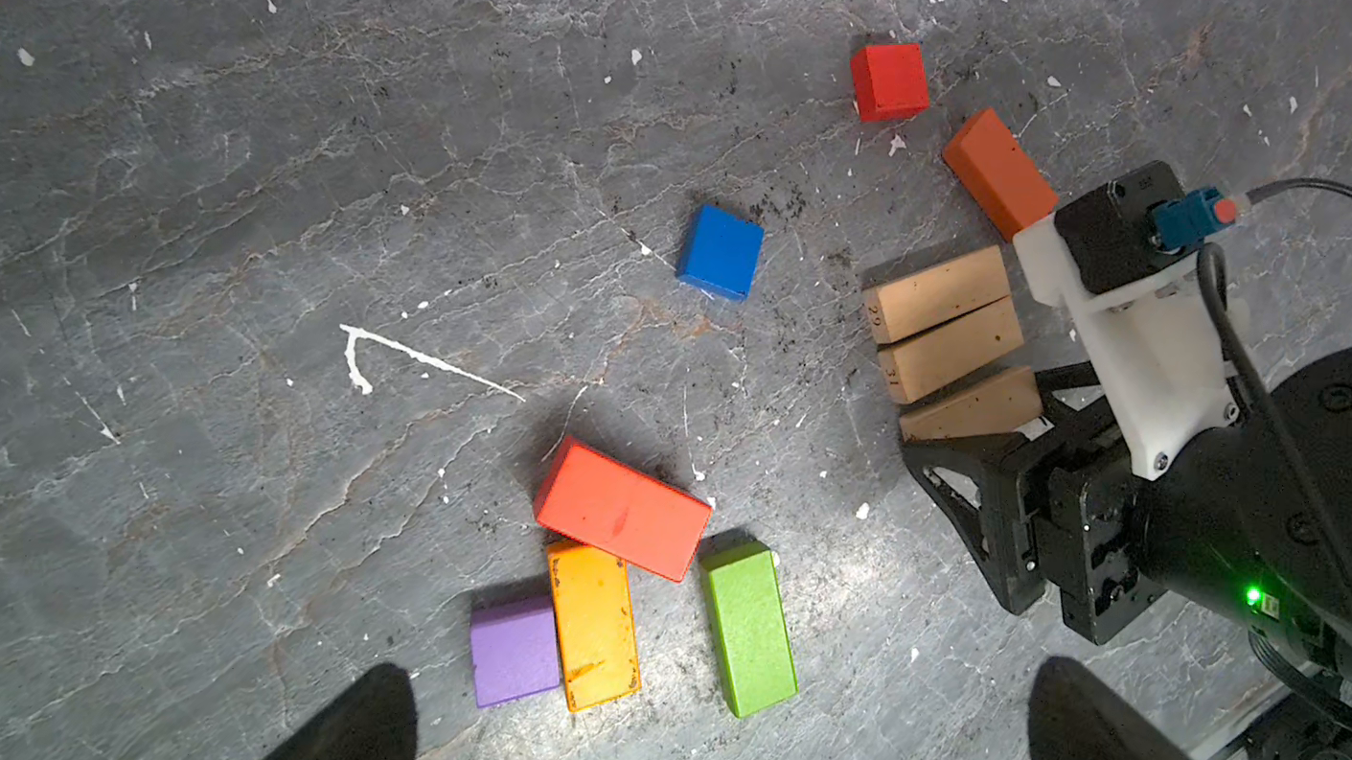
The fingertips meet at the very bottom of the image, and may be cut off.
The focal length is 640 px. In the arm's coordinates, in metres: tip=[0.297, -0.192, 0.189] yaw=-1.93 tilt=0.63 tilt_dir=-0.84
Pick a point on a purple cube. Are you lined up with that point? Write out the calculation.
Purple cube: at (512, 633)
Going straight down, the gripper lands at: (586, 521)
Gap right in the picture ≈ -0.025 m
Gap up in the picture ≈ -0.039 m
Picture right, in the arm's axes = (cos(yaw), sin(yaw)) = (cos(-1.93), sin(-1.93)) = (-0.352, -0.936)
Picture up, in the arm's axes = (-sin(yaw), cos(yaw)) = (0.936, -0.352)
Move = gap right * picture right + gap up * picture up = -0.025 * (-0.352, -0.936) + (-0.039) * (0.936, -0.352) = (-0.028, 0.037) m
New position = tip + move = (0.297, -0.192) + (-0.028, 0.037) = (0.269, -0.155) m
Length of the move = sqrt((-0.028)^2 + 0.037^2) = 0.046 m
Lined up (within 0.02 m)? 0.046 >= 0.02, so no
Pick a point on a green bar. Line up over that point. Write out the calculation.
Green bar: at (736, 572)
Going straight down, the gripper lands at: (586, 521)
Gap right in the picture ≈ 0.064 m
Gap up in the picture ≈ -0.026 m
Picture right, in the arm's axes = (cos(yaw), sin(yaw)) = (cos(-1.93), sin(-1.93)) = (-0.352, -0.936)
Picture up, in the arm's axes = (-sin(yaw), cos(yaw)) = (0.936, -0.352)
Move = gap right * picture right + gap up * picture up = 0.064 * (-0.352, -0.936) + (-0.026) * (0.936, -0.352) = (-0.047, -0.051) m
New position = tip + move = (0.297, -0.192) + (-0.047, -0.051) = (0.250, -0.243) m
Length of the move = sqrt((-0.047)^2 + (-0.051)^2) = 0.069 m
Lined up before the move (within 0.02 m)? 0.069 >= 0.02, so no
